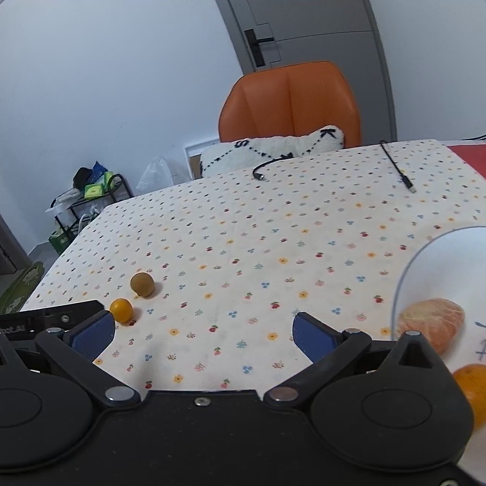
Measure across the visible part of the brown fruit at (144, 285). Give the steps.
True size ≈ 2.7 cm
Edges: (134, 275), (152, 293)
Apparent size = √((152 − 134)² + (293 − 275)²) = 25 px
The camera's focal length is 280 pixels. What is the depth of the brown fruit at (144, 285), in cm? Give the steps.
Depth = focal length × true size ÷ apparent size = 280 × 2.7 ÷ 25 = 30.2 cm
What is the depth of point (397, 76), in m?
1.05
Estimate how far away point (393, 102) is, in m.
1.22
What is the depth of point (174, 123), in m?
1.64
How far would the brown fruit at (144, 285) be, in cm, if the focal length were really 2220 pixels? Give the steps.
Depth = focal length × true size ÷ apparent size = 2220 × 2.7 ÷ 25 = 239.8 cm
